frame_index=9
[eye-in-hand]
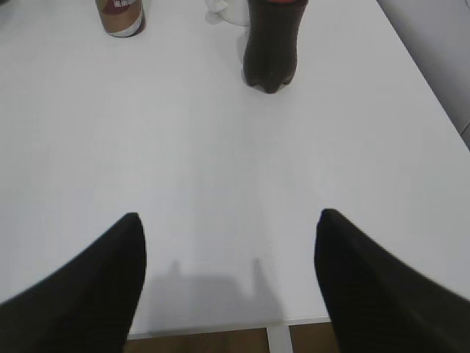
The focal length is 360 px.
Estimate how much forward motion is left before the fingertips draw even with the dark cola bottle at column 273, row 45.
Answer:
around 27.1 cm
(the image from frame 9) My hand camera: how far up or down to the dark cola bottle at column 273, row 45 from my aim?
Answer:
3.1 cm up
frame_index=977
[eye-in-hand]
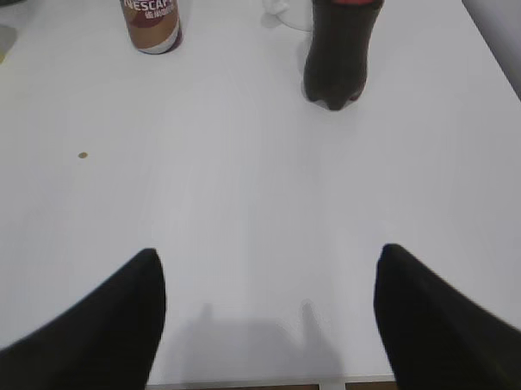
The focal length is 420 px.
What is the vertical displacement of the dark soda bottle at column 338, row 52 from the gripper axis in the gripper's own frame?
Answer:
3.2 cm up
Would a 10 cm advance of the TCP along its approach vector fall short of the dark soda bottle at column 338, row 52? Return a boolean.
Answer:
true
